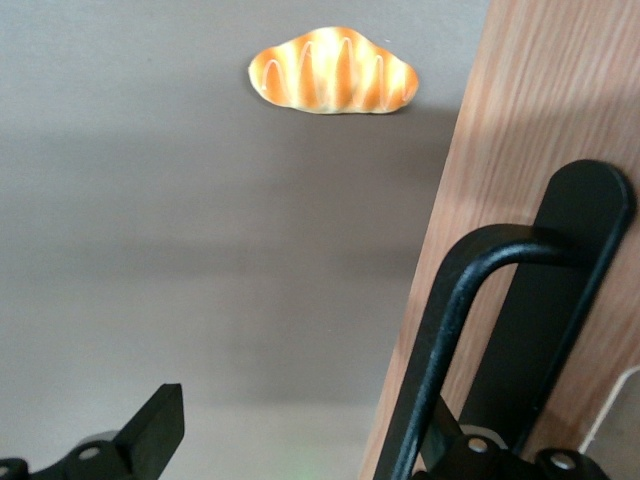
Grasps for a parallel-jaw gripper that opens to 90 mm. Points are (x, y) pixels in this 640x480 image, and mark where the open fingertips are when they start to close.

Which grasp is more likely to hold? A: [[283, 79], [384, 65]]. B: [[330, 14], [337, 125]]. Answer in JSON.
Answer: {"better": "B", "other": "too_narrow"}

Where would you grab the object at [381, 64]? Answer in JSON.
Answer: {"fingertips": [[334, 125], [335, 14]]}

